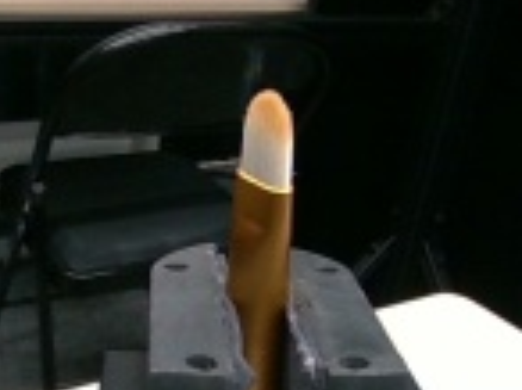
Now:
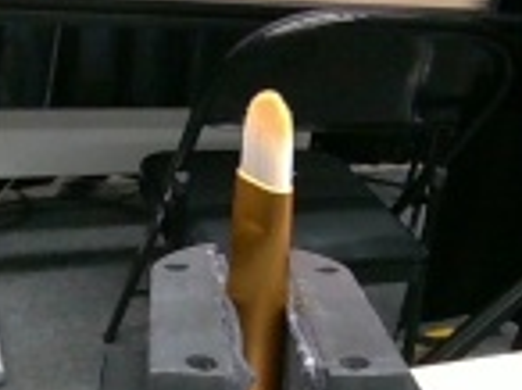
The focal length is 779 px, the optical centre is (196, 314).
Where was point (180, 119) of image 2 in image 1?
[31, 132]
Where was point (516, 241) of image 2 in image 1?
[356, 220]
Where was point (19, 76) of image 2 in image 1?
out of view
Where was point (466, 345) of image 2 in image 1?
hidden
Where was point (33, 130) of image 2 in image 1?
out of view
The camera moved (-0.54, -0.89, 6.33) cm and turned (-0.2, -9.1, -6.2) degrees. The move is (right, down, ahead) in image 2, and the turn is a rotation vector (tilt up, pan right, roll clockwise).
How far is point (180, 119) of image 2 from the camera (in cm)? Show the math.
Match in image 1: (31, 132)
Lens distortion: small
Without the rotation = (31, 132) rotated by (0.2, 9.1, 6.2) degrees = (177, 123)
Disparity in y = 123 - 119 = 4 px, too small to triangulate
Estimated depth ~ 169.4 cm
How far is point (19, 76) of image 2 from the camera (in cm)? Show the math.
Match in image 1: out of view, so can't triangulate
Estimated depth ~ 170.7 cm
